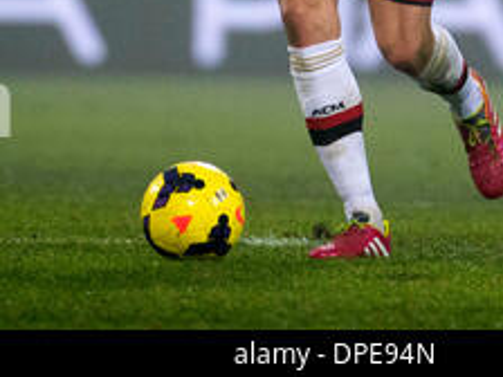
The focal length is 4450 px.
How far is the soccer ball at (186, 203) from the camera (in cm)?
1162.5
